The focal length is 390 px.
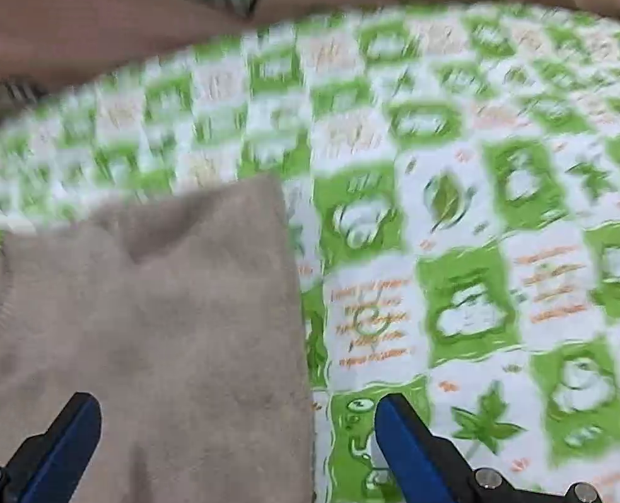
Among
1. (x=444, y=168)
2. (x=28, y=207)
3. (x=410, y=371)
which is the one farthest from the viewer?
(x=28, y=207)

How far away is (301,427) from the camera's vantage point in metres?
0.130

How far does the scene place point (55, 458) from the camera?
0.065 metres

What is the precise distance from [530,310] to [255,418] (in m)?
0.114

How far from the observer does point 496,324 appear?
5.37 inches

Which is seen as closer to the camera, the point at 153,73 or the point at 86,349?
the point at 86,349

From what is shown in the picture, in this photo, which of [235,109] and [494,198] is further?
[235,109]

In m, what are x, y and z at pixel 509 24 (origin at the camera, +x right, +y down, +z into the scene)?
(0.161, -0.174, 0.230)

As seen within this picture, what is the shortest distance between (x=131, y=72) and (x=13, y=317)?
215 mm

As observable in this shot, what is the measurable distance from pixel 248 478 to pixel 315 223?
0.357ft

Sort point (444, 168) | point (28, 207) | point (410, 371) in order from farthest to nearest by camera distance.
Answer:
point (28, 207)
point (444, 168)
point (410, 371)

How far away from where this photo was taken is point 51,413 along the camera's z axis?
143mm

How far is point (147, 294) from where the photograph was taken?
16.2 centimetres

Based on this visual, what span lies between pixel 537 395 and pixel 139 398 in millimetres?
158

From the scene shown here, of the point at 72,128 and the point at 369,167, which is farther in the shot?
the point at 72,128

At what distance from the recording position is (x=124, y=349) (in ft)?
0.505

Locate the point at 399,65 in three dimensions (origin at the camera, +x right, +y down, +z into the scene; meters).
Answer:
(0.062, -0.120, 0.226)

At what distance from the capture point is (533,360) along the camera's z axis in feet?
0.407

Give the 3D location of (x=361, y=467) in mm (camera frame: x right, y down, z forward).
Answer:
(21, 75, 122)

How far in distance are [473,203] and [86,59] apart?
307 millimetres

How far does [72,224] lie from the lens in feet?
0.650

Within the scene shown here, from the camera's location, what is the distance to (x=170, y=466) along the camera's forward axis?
12.6cm

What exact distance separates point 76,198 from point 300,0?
22.2 cm
